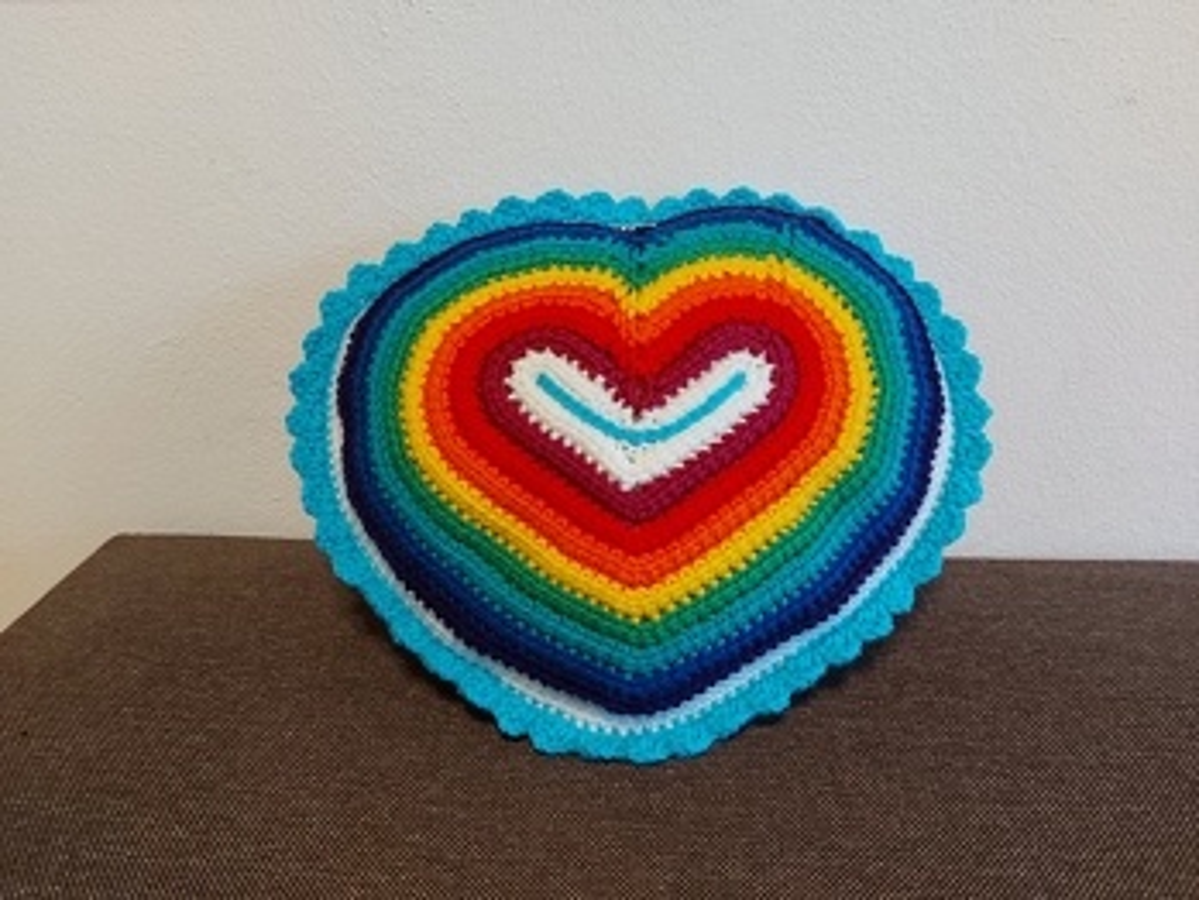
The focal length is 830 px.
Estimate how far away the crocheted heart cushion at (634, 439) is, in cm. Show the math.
Endpoints: (289, 461), (988, 461)
Actual size ≈ 36.5 cm
Size in pixels = 988 - 289 = 699 px
Distance = focal length * actual size / size in pixels = 830 * 36.5 / 699 = 43.3 cm
